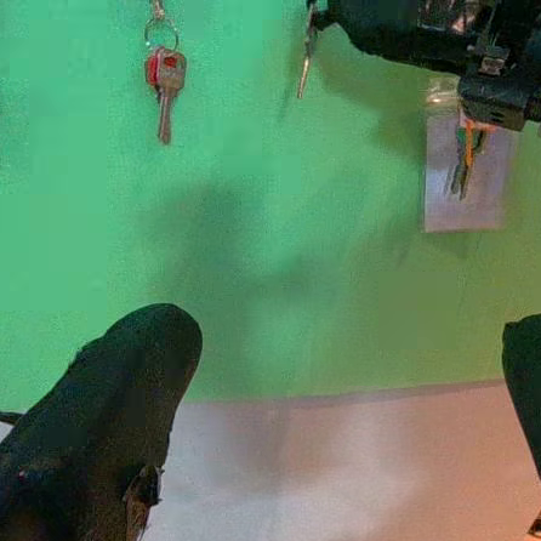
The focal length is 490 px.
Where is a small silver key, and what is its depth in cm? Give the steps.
Pixel: (172, 66)
Opposite edges: (165, 143), (172, 51)
Size in pixels = √((172 - 165)² + (143 - 51)²) = 92 px
Actual size ≈ 4.7 cm
Distance = focal length × actual size / size in pixels = 490 × 4.7 / 92 = 25.0 cm
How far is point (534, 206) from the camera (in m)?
0.345
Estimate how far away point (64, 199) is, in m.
0.286
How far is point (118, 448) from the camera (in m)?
0.068
